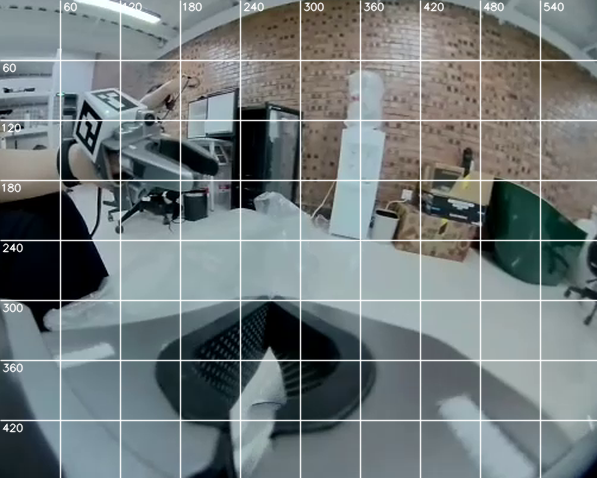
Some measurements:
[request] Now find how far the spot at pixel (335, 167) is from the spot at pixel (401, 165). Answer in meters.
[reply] 0.61 metres.
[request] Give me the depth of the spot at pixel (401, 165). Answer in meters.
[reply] 1.47 metres.
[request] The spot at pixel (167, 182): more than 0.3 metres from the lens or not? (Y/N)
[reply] N.
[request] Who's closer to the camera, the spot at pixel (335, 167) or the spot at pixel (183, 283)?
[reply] The spot at pixel (183, 283).
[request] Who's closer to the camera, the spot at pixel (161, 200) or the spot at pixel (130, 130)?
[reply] The spot at pixel (130, 130).
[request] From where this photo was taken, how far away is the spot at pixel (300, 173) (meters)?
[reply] 1.78 metres.
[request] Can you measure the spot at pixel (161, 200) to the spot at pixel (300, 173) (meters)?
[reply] 1.43 metres.
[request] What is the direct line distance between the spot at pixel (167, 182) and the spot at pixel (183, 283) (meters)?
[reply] 0.77 metres.
